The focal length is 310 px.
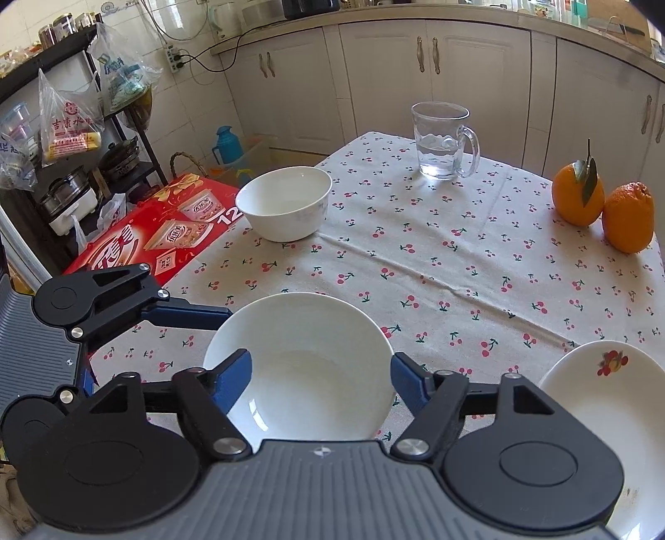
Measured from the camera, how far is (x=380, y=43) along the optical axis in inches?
34.94

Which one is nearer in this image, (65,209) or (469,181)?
(469,181)

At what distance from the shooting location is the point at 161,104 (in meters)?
1.276

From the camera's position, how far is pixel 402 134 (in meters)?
1.150

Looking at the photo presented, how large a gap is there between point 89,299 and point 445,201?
0.381 metres

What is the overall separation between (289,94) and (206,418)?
1.621 metres

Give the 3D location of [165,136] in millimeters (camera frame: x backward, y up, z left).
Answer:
(-1385, 804, 845)

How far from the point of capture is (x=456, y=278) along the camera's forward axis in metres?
0.277

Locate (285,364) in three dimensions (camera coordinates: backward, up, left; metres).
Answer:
(-0.171, -0.045, 0.020)

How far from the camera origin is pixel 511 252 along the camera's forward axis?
286 mm

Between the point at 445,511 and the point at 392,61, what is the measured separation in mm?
1273

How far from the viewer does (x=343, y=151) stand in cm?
49.5

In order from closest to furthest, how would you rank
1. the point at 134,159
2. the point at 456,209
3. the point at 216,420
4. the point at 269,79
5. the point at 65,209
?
1. the point at 216,420
2. the point at 456,209
3. the point at 65,209
4. the point at 134,159
5. the point at 269,79

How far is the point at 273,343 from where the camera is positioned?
6.87 inches

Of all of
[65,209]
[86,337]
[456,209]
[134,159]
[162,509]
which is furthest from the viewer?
[134,159]

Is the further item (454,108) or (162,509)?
(454,108)

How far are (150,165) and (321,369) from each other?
137.0cm

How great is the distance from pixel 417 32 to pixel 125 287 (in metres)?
1.167

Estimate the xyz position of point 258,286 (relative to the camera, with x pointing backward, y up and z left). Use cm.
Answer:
(-31.7, -0.1, 6.6)

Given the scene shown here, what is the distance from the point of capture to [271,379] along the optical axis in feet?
0.546

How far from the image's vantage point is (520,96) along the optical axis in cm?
72.3

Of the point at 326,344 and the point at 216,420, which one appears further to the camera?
the point at 326,344

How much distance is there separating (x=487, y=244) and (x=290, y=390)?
0.853 ft
